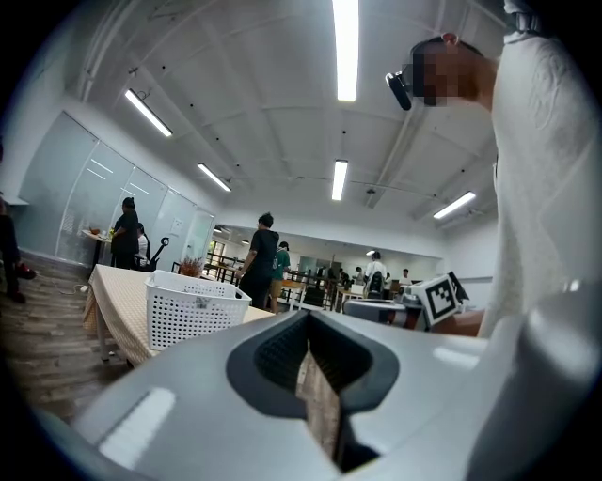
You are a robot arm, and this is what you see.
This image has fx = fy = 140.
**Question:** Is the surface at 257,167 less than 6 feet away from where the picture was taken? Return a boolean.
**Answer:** False

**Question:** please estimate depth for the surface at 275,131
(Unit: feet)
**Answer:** 8.6 feet

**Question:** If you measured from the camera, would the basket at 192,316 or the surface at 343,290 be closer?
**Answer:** The basket at 192,316

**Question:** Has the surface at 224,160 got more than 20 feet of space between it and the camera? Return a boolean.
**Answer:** False

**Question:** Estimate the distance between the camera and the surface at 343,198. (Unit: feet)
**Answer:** 14.5 feet

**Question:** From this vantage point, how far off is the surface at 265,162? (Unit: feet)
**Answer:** 12.0 feet

